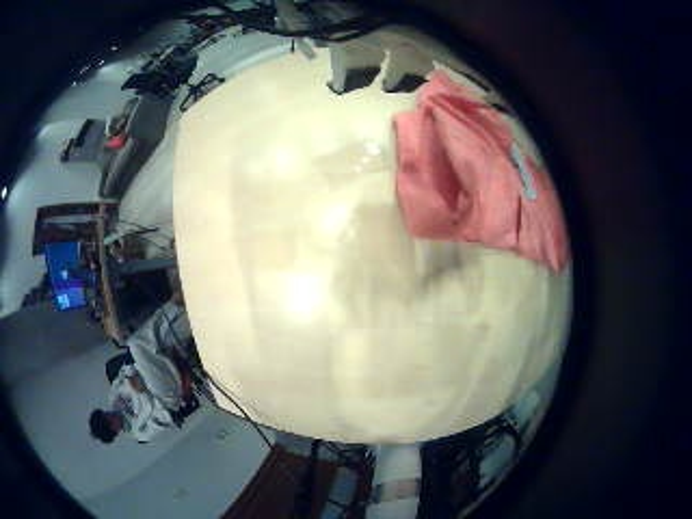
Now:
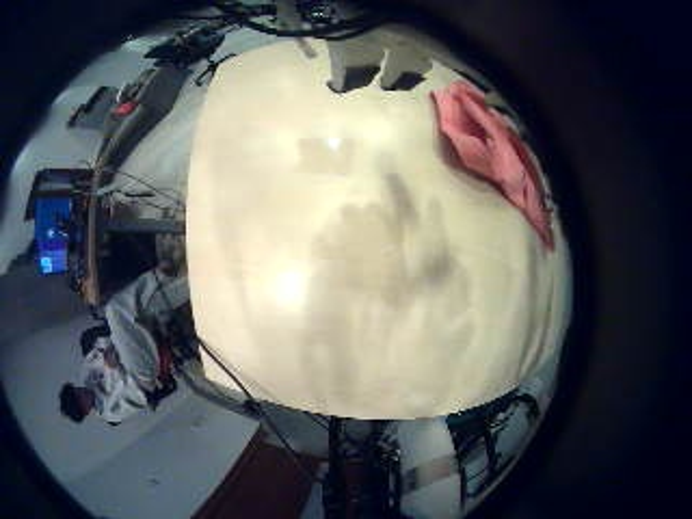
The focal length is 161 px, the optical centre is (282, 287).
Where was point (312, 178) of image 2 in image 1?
[265, 271]
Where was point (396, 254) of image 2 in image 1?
[338, 332]
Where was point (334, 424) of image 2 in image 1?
[317, 443]
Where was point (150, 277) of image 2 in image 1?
[166, 311]
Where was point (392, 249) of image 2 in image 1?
[334, 329]
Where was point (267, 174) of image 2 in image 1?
[232, 264]
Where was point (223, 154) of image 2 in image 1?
[199, 240]
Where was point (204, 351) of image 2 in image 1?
[213, 387]
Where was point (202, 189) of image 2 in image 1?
[189, 269]
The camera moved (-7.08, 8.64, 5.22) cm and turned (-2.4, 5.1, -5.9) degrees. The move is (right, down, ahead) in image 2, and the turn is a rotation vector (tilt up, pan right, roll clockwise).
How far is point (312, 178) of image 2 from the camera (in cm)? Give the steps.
Same point in image 1: (265, 271)
Lens distortion: too large to triangulate
Depth by eye ~ 15.6 cm
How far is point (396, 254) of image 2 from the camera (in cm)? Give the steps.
Same point in image 1: (338, 332)
Lens distortion: too large to triangulate
Depth by eye ~ 14.2 cm
